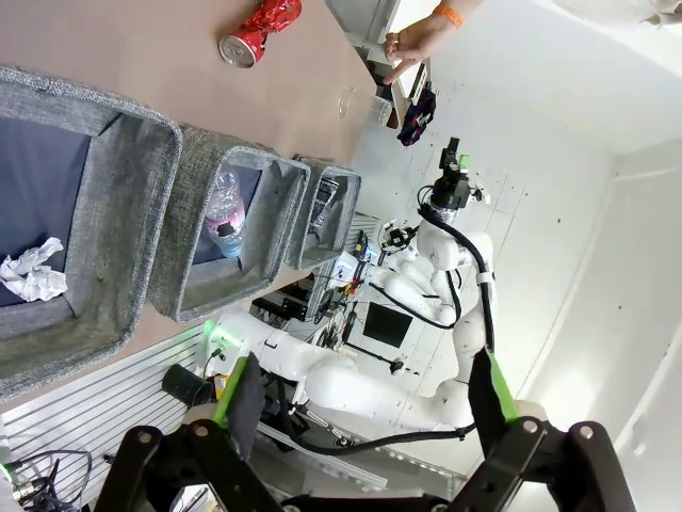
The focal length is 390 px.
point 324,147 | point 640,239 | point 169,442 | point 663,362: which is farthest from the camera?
point 640,239

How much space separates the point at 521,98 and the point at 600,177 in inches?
47.14

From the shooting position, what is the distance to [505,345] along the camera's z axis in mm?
3636

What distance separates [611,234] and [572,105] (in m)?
1.274

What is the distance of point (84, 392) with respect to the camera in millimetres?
568

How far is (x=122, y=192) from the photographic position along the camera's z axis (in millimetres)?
324

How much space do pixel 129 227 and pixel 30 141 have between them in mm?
129

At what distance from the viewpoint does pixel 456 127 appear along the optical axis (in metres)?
3.474

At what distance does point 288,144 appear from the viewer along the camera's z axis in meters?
0.685

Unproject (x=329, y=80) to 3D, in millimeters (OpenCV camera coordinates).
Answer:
(-30, -368, 731)

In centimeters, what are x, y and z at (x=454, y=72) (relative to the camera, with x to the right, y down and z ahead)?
(96.7, -166.7, 304.0)

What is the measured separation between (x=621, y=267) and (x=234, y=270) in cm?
328.5

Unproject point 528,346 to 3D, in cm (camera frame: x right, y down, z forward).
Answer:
(186.7, 86.1, 358.4)

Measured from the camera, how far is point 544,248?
3.469 m

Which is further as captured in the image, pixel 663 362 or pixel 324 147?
pixel 663 362

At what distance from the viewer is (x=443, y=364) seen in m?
3.778

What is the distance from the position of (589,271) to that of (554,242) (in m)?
0.462

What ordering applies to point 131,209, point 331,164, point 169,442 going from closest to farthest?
point 169,442 → point 131,209 → point 331,164

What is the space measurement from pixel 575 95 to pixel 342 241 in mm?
2647

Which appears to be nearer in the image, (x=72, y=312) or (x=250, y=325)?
(x=72, y=312)

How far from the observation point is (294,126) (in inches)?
26.77

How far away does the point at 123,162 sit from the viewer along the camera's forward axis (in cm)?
31.7
